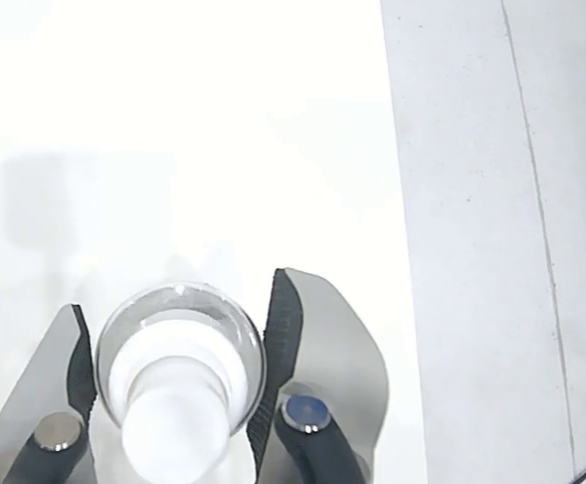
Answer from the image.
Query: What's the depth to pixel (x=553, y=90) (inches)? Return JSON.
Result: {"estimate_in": 33.0}
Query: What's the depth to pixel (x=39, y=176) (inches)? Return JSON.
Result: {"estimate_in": 7.3}
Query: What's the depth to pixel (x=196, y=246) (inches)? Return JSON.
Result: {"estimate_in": 7.7}
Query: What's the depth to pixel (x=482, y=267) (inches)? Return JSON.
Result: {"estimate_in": 31.6}
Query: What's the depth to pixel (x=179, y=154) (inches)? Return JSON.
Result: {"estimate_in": 7.7}
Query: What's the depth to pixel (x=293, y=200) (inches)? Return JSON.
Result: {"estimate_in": 8.1}
